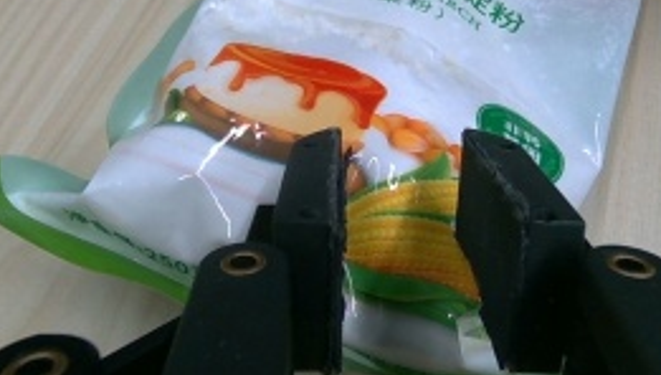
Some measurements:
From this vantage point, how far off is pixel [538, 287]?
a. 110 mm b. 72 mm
b.
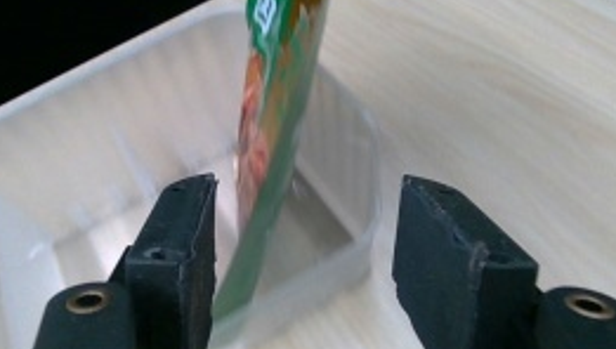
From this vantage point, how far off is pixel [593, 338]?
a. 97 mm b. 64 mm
b.
